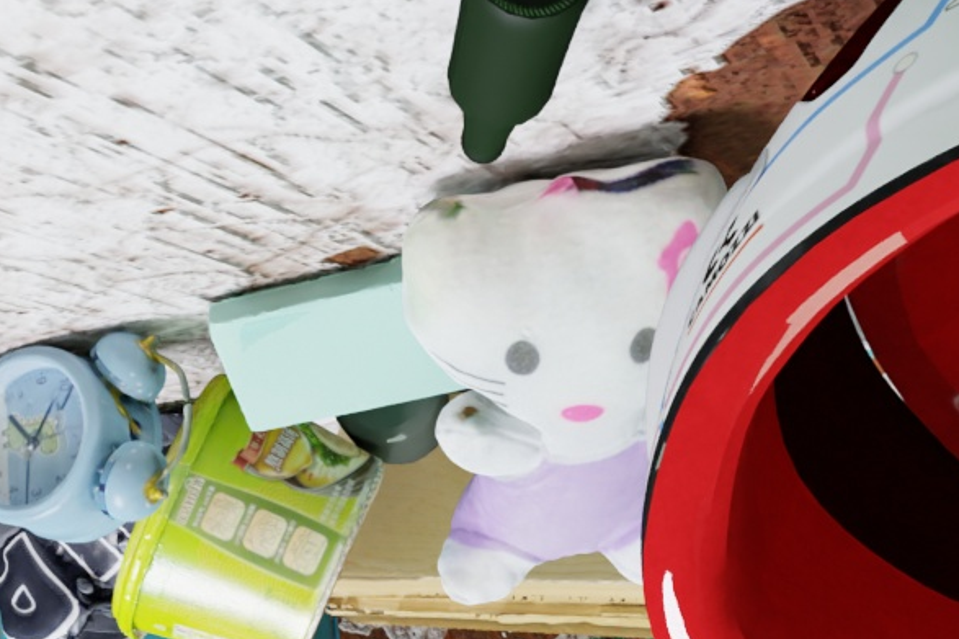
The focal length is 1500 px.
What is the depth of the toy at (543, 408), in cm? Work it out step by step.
Endpoints: (635, 163), (635, 584)
Physical span ~ 17.1 cm
Span in pixels = 584 - 163 = 421 px
Depth = focal length * physical span / span in pixels = 1500 * 17.1 / 421 = 60.9 cm
